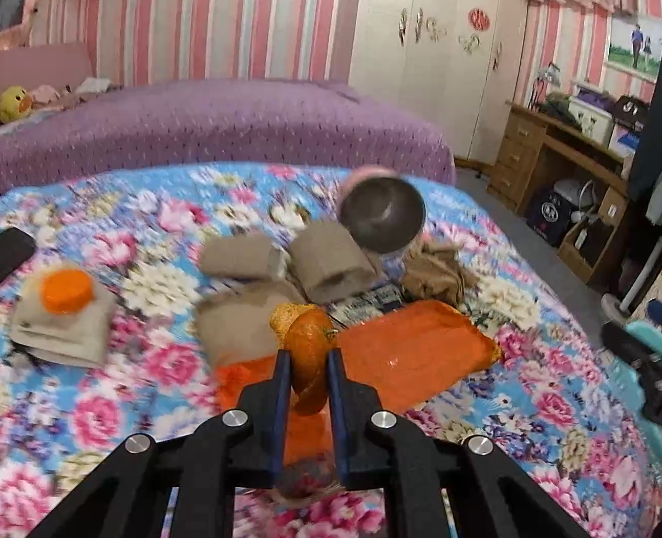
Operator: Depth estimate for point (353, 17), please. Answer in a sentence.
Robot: The distance between the lens and point (353, 17) is 1805 millimeters.
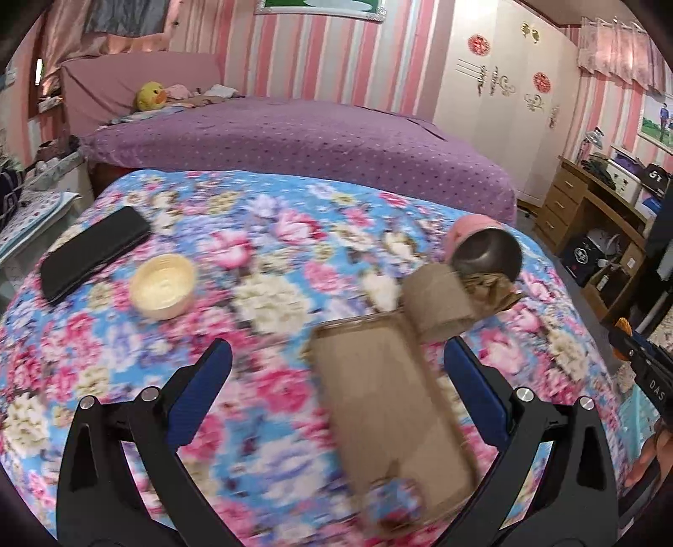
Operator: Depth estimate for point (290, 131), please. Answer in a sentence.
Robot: The distance between the lens and point (290, 131) is 815 millimeters.
